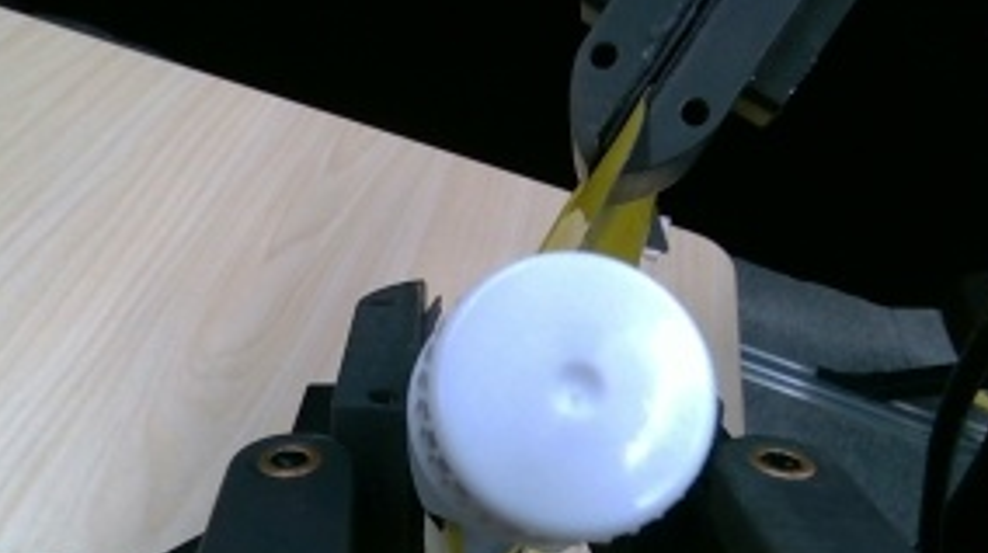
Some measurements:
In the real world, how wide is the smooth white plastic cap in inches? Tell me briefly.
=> Maybe 1.2 inches.
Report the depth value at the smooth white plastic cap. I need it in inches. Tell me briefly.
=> It's roughly 2.8 inches from the lens.
